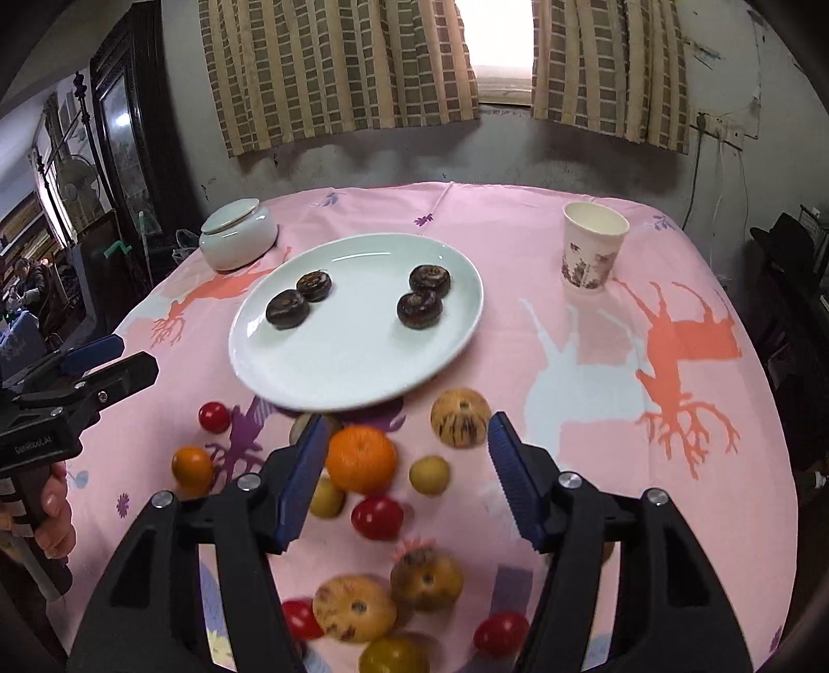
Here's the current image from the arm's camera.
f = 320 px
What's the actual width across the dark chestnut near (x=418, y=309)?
4.2 cm wide.

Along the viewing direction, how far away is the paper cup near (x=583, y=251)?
The depth is 26.8 cm.

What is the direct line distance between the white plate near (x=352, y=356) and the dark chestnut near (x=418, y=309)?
Estimated: 7.3 cm.

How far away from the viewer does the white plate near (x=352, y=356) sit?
The depth is 28.6 cm.

